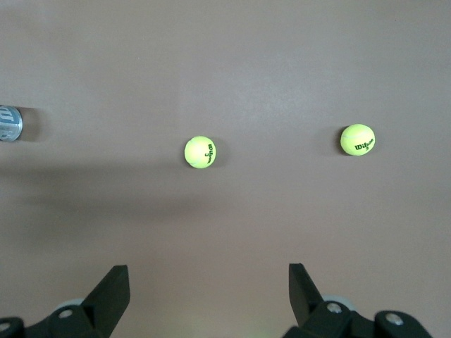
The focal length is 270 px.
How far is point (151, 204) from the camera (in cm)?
63.7
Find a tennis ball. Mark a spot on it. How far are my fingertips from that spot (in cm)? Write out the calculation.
Where the fingertips would meet: at (209, 269), depth ≈ 16.4 cm
Tennis ball: at (199, 149), depth ≈ 55.7 cm
Forward = object depth - fingertip depth = 55.7 - 16.4 = 39.3 cm
Right of the fingertips ≈ -4.5 cm
Down from the fingertips ≈ -10.2 cm
Straight-line distance = sqrt(forward^2 + right^2 + down^2) = sqrt(39.3^2 + (-4.5)^2 + (-10.2)^2) = 40.9 cm
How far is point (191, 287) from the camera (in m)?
0.672
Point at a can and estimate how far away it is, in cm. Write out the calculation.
Location: (11, 124)
Edges: (11, 106), (11, 141)
Span in the image = 141 - 106 = 35 px
Actual span ≈ 7.3 cm
Distance from the camera = focal length * actual span / span in the image = 270 * 7.3 / 35 = 56.3 cm
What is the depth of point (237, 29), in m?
0.580
